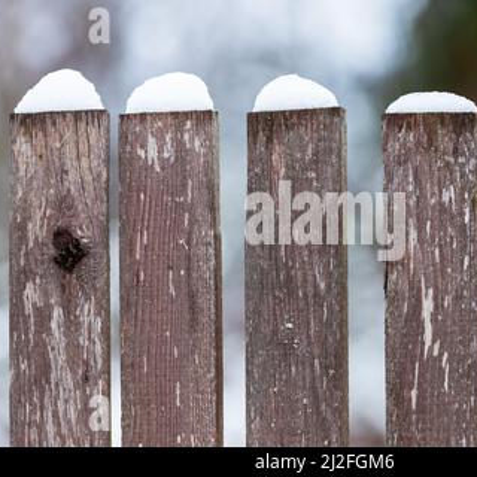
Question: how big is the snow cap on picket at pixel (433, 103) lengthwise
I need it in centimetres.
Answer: around 8 centimetres

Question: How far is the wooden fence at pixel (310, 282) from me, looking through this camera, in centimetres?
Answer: around 138 centimetres

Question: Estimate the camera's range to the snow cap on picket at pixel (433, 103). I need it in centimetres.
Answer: around 137 centimetres

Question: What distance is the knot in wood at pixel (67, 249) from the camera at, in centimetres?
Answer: around 142 centimetres

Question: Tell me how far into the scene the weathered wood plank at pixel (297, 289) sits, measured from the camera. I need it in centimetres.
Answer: around 138 centimetres

